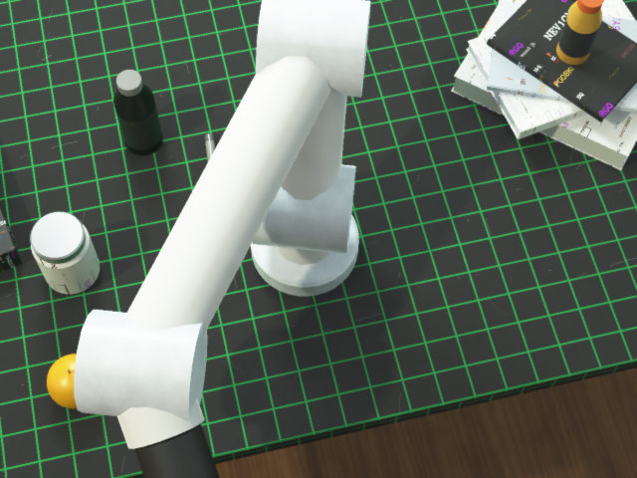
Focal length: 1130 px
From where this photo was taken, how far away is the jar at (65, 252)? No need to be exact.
about 1.3m
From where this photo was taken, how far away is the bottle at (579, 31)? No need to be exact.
about 1.4m
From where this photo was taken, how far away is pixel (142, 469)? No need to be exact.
about 1.1m
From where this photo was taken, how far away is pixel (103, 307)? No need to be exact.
about 1.4m
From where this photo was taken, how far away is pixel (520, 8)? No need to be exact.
about 1.5m
